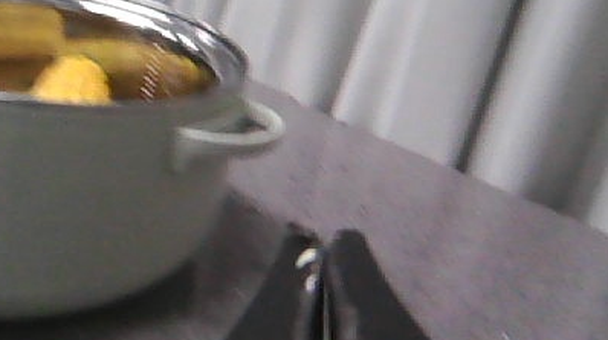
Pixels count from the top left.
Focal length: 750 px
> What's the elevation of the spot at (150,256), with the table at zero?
Its height is 47 millimeters.
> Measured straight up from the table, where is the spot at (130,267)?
Its height is 44 millimeters.
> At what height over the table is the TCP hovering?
I'd estimate 204 millimeters.
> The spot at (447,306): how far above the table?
Its height is 0 millimeters.
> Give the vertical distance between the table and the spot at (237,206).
It's 0 millimeters up.
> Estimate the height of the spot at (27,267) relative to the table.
It's 52 millimeters up.
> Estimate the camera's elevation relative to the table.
It's 267 millimeters up.
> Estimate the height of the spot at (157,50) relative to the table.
It's 107 millimeters up.
